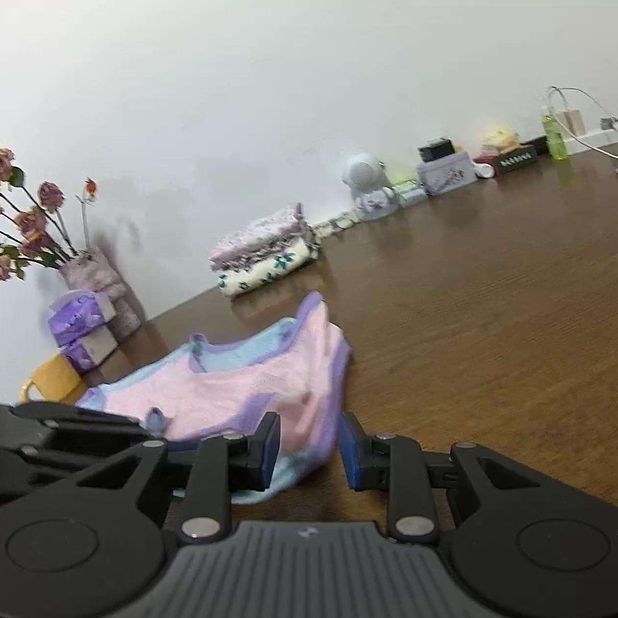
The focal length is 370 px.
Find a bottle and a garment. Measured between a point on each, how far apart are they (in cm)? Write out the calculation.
Bottle: pixel (553, 131), depth ≈ 49.8 cm
Garment: pixel (234, 282), depth ≈ 58.3 cm
Gap in the image plane ≈ 65.2 cm
Depth gap = 58.3 − 49.8 = 8.5 cm
Distance = √(gap in the image plane² + depth gap²) = √(65.2² + 8.5²) = 65.8 cm
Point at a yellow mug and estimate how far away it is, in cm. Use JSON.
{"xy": [55, 379], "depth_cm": 60.5}
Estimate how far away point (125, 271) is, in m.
0.856
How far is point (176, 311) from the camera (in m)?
0.776
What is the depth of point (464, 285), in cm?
27.9
